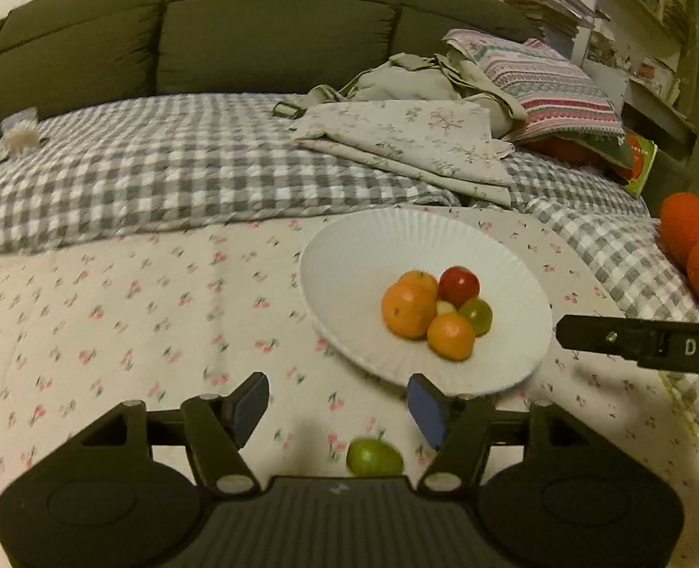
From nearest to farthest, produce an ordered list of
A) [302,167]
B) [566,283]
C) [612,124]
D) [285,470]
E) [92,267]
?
[285,470]
[92,267]
[566,283]
[302,167]
[612,124]

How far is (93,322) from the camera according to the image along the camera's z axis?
0.798 ft

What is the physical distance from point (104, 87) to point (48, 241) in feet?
1.91

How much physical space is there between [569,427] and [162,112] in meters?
0.72

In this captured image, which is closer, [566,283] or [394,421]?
[394,421]

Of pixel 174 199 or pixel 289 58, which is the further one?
pixel 289 58

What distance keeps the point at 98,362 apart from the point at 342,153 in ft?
1.15

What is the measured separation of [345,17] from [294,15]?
0.12 metres

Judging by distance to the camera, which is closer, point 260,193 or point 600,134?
point 260,193

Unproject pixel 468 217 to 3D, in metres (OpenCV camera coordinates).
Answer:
(0.145, -0.081, 0.406)

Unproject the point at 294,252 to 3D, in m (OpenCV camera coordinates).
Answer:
(-0.053, -0.031, 0.340)

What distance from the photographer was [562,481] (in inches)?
2.01

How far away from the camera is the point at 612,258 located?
13.38 inches

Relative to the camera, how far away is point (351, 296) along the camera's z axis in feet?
0.92

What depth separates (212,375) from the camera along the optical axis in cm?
22.8

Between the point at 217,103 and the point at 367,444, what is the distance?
0.69m

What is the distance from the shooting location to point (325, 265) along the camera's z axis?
28.5 cm

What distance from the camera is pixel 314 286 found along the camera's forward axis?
0.856ft

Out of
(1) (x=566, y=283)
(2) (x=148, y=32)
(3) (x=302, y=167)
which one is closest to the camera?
(1) (x=566, y=283)

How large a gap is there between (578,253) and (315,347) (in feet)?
1.12

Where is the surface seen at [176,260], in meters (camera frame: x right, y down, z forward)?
(-0.167, -0.024, 0.312)

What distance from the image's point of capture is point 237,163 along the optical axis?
378 millimetres

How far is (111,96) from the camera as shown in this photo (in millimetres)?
620
